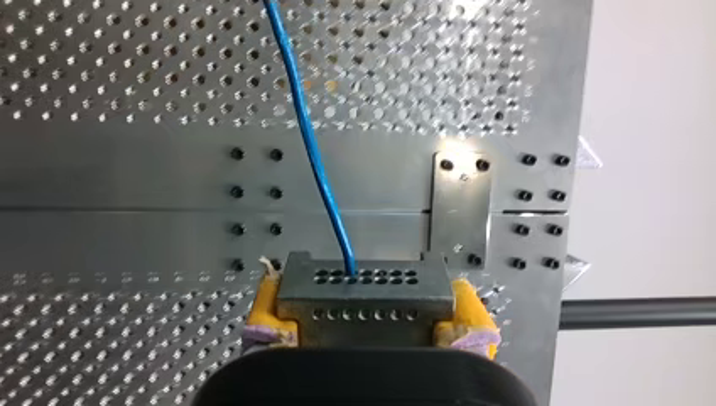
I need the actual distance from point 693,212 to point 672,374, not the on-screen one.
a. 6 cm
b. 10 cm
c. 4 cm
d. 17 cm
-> d. 17 cm
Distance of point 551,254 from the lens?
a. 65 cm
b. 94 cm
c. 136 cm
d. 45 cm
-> d. 45 cm
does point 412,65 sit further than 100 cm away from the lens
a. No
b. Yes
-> a. No
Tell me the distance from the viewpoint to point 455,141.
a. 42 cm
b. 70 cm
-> a. 42 cm
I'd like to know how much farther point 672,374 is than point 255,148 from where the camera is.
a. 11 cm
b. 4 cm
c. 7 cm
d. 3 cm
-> a. 11 cm
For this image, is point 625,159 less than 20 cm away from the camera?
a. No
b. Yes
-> a. No
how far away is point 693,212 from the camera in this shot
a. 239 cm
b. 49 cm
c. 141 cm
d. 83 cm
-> b. 49 cm
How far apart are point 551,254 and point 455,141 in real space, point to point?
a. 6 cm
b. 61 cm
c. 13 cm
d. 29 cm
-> c. 13 cm
